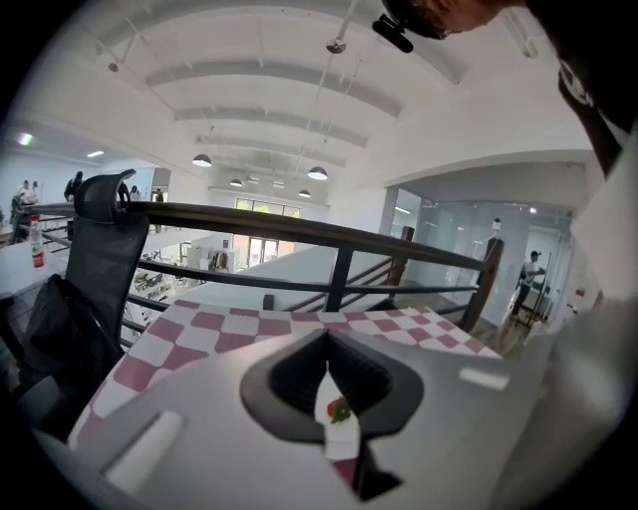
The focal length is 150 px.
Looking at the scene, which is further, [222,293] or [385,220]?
[385,220]

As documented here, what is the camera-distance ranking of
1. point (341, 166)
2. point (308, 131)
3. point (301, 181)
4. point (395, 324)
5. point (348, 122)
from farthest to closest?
point (301, 181), point (341, 166), point (308, 131), point (348, 122), point (395, 324)

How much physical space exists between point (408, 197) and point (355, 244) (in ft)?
12.568

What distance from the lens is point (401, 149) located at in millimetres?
2243

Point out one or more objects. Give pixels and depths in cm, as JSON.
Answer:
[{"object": "dark railing", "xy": [300, 227], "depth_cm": 45.3}]

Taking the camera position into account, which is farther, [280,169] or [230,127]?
[280,169]

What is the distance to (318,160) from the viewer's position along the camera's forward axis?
412.4 centimetres

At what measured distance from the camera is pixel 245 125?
280.4 centimetres

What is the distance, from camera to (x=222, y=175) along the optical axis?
14.670ft

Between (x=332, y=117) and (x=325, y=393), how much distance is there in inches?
159.59

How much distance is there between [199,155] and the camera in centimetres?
240.0

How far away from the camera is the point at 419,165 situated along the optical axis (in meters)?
1.904

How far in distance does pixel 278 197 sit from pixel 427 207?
4705 mm

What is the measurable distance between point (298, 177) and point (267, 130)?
6.763 feet

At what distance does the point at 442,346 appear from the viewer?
35.1 cm

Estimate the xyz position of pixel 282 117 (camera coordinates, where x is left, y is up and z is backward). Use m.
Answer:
(0.893, 3.216, -2.720)

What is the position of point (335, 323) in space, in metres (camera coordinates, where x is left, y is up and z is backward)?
(-0.043, -0.205, -0.426)

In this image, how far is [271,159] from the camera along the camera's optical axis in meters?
4.390
